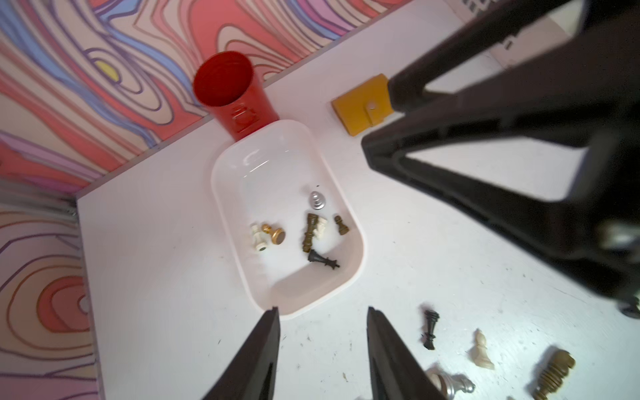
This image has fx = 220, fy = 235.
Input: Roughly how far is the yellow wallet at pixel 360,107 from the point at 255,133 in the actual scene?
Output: 7.2 inches
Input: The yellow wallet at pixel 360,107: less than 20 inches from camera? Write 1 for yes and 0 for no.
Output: 1
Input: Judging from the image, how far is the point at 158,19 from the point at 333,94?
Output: 11.1 inches
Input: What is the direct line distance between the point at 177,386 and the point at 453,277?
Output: 16.2 inches
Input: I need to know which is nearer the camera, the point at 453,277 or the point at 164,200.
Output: the point at 453,277
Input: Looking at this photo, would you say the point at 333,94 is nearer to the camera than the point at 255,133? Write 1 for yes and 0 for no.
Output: 0
